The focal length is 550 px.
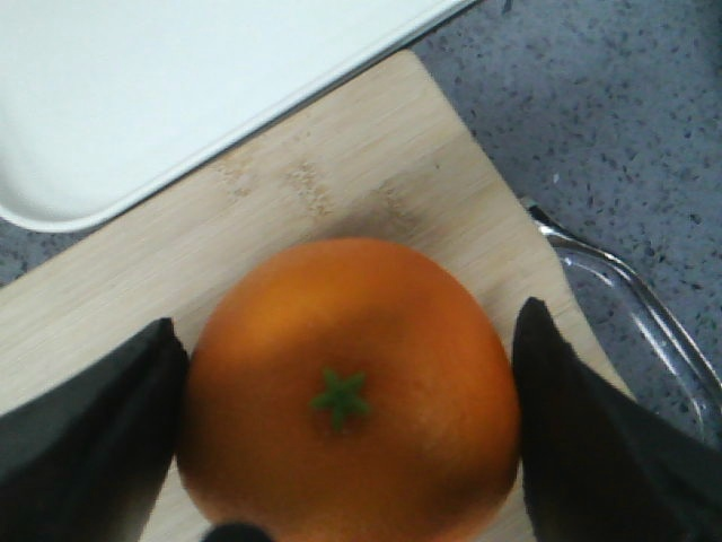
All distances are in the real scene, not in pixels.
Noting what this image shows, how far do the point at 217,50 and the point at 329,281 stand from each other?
0.122 metres

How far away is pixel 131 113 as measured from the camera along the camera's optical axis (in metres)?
0.187

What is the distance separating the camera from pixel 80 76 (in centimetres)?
19.2

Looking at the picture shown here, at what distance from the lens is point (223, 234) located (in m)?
0.164

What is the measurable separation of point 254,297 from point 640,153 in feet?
0.445

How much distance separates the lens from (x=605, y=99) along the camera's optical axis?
181 mm

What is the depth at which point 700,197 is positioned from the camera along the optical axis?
6.79 inches

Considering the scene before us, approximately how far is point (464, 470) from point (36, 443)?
0.062 meters

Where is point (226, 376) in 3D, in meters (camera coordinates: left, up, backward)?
(0.024, -0.023, -0.098)

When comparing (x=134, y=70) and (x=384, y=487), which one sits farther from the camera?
(x=134, y=70)

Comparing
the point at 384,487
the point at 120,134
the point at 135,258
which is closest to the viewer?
the point at 384,487

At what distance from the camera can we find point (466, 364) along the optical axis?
9.8cm

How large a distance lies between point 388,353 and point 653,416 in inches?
1.59

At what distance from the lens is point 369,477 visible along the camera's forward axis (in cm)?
8.8

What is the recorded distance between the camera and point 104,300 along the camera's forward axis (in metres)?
0.162

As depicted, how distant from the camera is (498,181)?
0.530 feet

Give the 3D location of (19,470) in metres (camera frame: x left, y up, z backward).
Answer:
(0.039, -0.026, -0.064)

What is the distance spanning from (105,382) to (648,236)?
0.156m

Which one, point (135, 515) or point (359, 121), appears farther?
point (359, 121)

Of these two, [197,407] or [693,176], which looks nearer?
[197,407]

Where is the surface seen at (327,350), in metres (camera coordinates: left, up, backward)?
(0.006, -0.018, -0.095)

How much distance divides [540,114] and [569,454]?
0.400 feet

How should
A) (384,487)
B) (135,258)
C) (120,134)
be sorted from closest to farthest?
1. (384,487)
2. (135,258)
3. (120,134)
